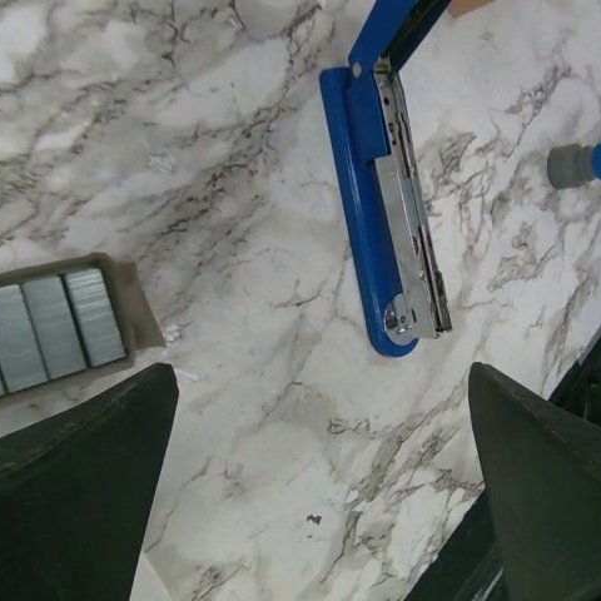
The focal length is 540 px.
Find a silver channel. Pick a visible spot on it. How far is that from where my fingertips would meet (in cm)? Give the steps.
Where the fingertips would meet: at (320, 375), depth ~ 14.9 cm
Silver channel: at (425, 319), depth ~ 27.4 cm
Ahead = object depth - fingertip depth = 27.4 - 14.9 = 12.5 cm
Right of the fingertips ~ 4.7 cm
Down from the fingertips ~ -1.2 cm
Distance = sqrt(ahead**2 + right**2 + down**2) = sqrt(12.5**2 + 4.7**2 + (-1.2)**2) = 13.4 cm
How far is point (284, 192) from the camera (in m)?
0.256
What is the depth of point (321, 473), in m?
0.275
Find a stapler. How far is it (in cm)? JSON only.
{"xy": [398, 276], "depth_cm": 29.2}
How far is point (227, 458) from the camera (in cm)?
24.1
